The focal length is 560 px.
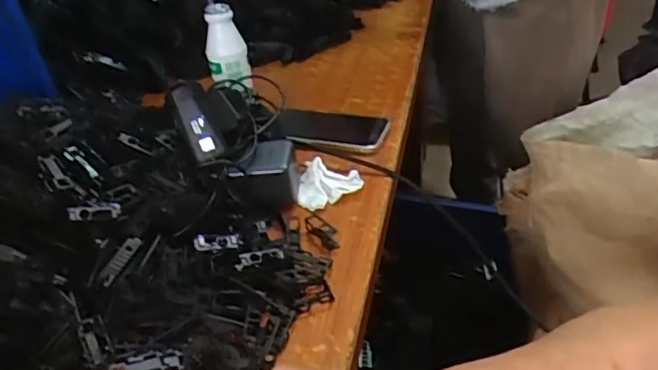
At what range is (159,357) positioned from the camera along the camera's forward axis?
411 millimetres

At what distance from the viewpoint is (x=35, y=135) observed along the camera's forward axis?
0.518 metres

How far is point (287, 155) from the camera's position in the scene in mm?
568

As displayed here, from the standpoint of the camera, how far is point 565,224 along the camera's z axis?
0.700 meters

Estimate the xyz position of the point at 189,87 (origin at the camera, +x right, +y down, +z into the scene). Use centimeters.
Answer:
(-12.7, -8.8, 51.2)

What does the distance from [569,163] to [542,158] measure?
7.4 centimetres

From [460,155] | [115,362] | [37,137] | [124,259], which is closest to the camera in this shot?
[115,362]

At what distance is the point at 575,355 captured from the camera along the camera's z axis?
1.119 ft

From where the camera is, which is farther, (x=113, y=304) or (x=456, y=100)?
(x=456, y=100)

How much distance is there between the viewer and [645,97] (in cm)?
82.2

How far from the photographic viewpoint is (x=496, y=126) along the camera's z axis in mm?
1335

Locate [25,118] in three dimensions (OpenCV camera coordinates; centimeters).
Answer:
(-29.0, -6.4, 54.0)

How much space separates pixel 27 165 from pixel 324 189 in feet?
0.903

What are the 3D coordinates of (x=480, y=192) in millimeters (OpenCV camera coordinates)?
(391, 20, 1460)

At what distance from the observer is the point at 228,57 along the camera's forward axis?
692mm

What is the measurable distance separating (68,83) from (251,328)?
1.725 ft

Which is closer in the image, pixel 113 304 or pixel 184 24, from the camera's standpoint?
pixel 113 304

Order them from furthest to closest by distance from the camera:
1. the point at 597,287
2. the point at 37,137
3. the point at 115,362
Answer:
the point at 597,287 > the point at 37,137 > the point at 115,362

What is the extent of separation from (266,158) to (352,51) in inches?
15.52

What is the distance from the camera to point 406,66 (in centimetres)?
82.2

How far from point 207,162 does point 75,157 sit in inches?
4.47

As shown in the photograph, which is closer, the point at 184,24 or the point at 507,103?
the point at 184,24
